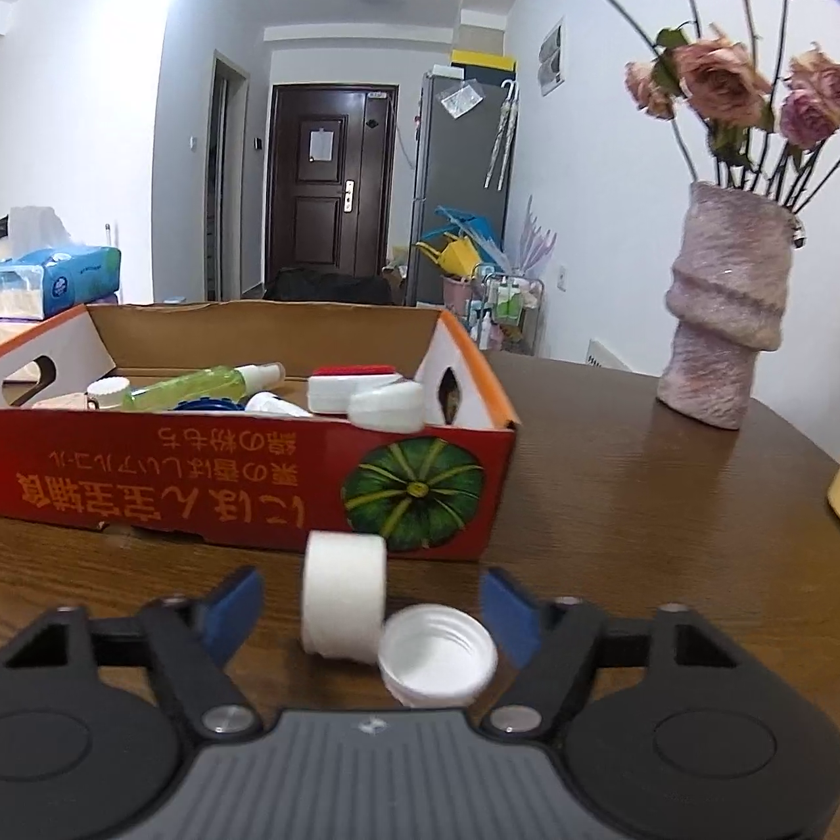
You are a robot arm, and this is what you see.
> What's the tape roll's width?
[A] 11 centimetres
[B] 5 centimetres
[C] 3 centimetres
C
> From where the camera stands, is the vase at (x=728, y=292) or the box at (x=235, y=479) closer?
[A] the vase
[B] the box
B
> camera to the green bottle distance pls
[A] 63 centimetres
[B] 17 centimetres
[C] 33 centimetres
C
